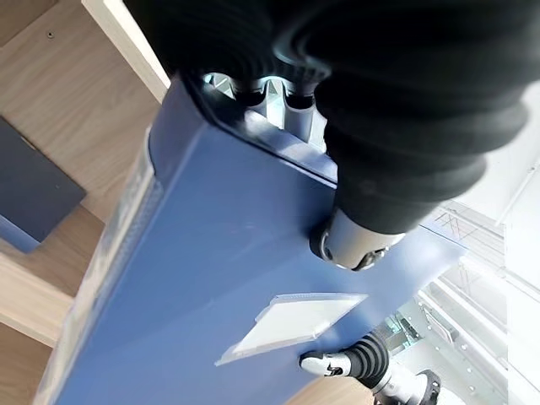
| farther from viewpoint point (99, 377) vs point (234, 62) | Point (99, 377). |
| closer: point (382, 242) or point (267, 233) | Point (382, 242). |
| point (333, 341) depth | 0.259 m. |
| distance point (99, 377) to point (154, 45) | 0.165 m. |
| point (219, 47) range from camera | 0.074 m. |
